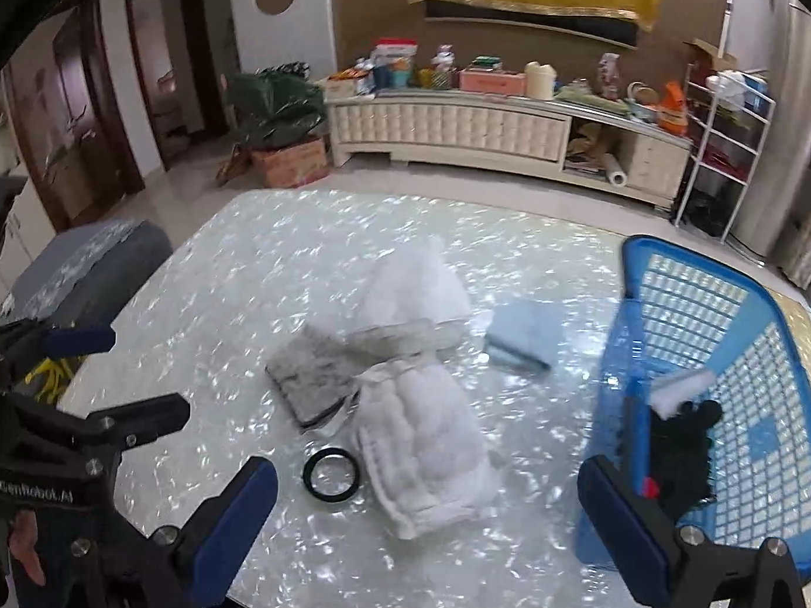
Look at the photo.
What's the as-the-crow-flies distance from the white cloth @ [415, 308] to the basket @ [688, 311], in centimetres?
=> approx. 25.8 cm
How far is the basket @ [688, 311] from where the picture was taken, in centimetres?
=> approx. 27.0 cm
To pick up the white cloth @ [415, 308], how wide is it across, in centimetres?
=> approx. 10.4 cm
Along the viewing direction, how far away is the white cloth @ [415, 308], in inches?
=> approx. 12.2 in
